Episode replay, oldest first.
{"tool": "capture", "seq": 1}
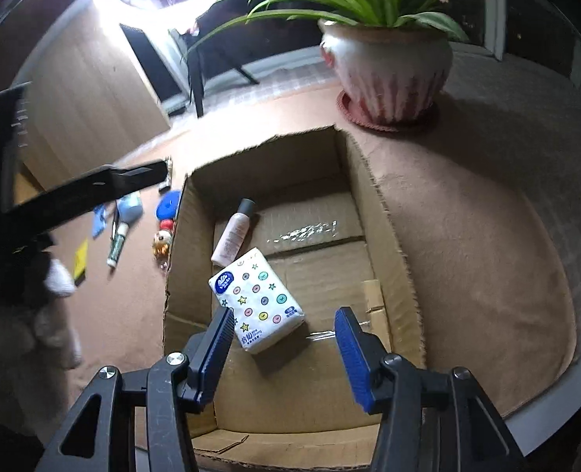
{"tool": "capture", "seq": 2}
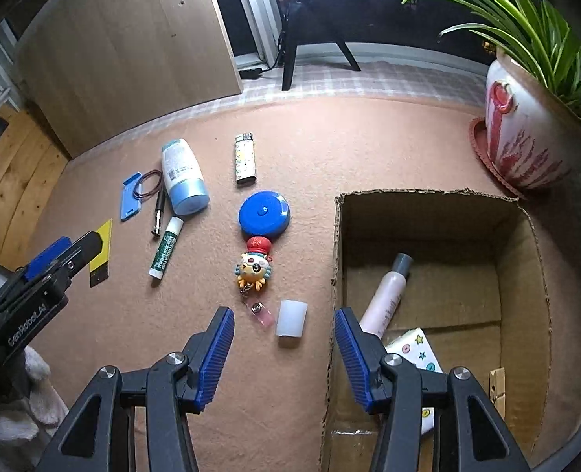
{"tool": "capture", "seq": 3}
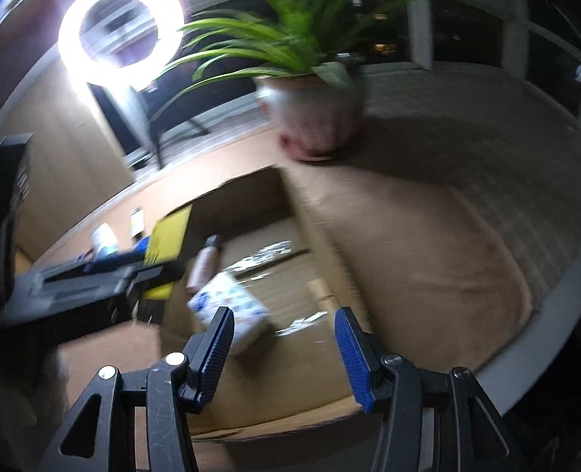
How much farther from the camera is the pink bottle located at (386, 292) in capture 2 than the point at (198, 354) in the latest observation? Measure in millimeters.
86 mm
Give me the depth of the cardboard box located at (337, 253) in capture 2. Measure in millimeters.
142 mm
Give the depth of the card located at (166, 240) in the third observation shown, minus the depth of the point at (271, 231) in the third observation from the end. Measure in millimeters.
-61 mm
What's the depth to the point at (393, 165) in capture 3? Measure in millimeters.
328 mm
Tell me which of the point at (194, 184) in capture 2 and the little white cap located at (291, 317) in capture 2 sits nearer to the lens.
the little white cap located at (291, 317) in capture 2
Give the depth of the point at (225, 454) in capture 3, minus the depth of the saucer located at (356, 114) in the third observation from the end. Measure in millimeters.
-142 mm
